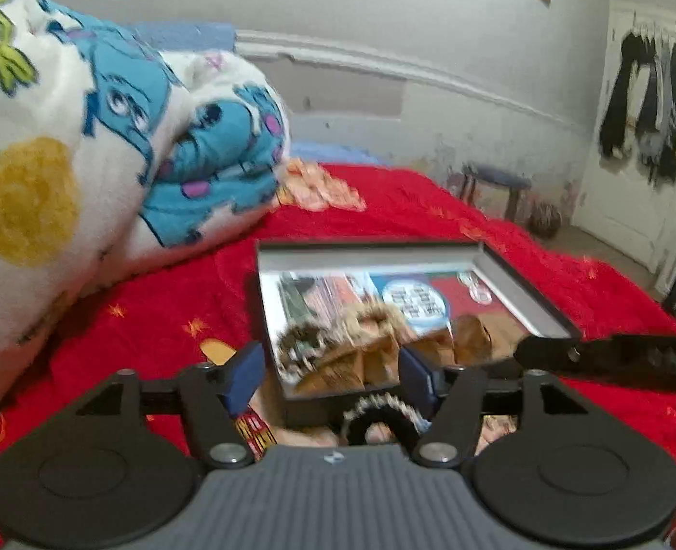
| the surface at (614, 273) observed depth | 47.3 centimeters |
| the surface at (612, 169) z-depth | 218.6 centimeters |
| the surface at (439, 46) observed depth | 131.1 centimeters |
| the surface at (245, 260) camera range | 43.0 centimeters |
